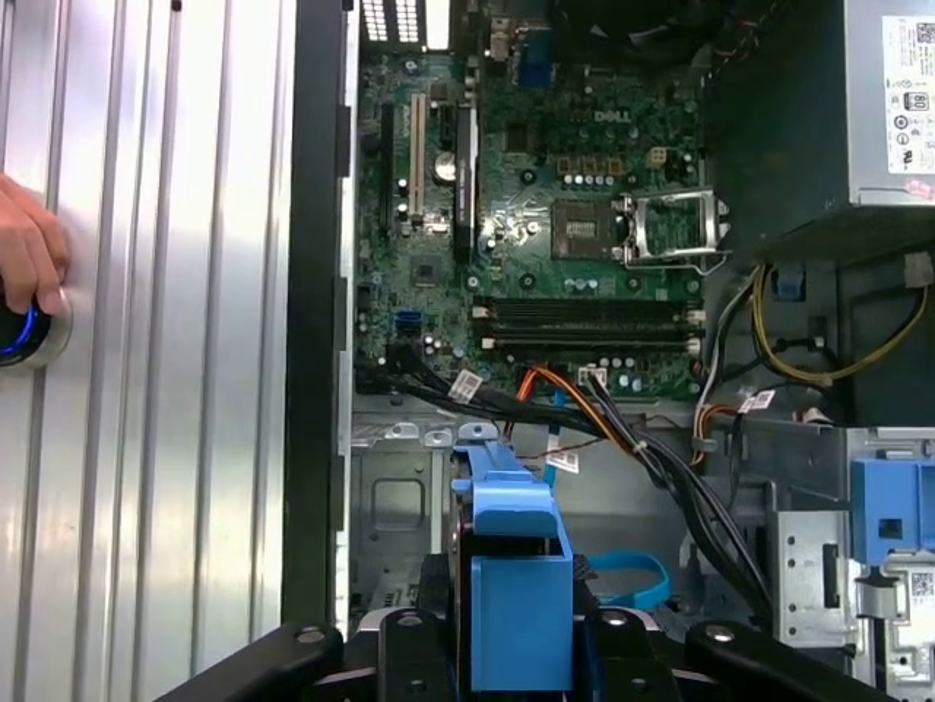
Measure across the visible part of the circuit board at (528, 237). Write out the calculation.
Physical size ~ 20.2 cm
Edge pixels: (524, 367), (533, 89)
Apparent size = sqrt((533 - 524)**2 + (367 - 89)**2) = 278 px
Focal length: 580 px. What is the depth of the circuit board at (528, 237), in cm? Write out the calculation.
Depth = focal length * physical size / apparent size = 580 * 20.2 / 278 = 42.1 cm
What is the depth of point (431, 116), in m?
0.411
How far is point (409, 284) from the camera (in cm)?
40.9
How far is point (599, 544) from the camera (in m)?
0.420
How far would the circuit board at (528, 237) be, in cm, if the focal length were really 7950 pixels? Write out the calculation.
Depth = focal length * physical size / apparent size = 7950 * 20.2 / 278 = 577.7 cm
